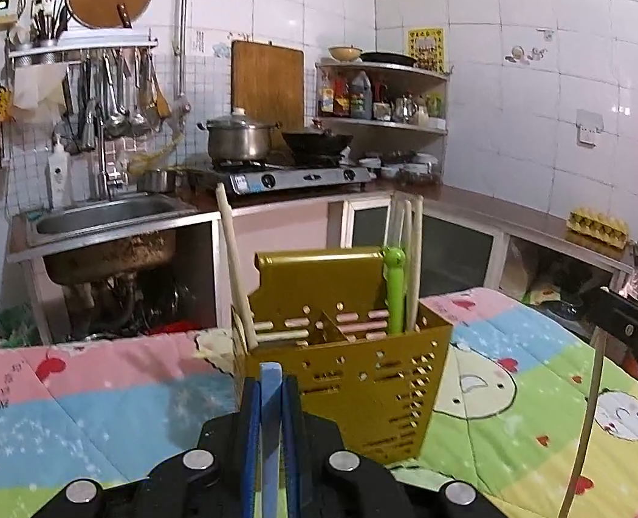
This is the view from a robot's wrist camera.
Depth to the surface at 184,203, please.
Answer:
1.182 meters.
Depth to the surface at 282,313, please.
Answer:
0.291 meters.
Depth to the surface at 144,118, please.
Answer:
1.293 meters.
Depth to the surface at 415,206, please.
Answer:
0.312 meters.
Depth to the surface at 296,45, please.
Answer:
1.777 meters.
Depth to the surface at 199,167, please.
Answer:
1.377 meters.
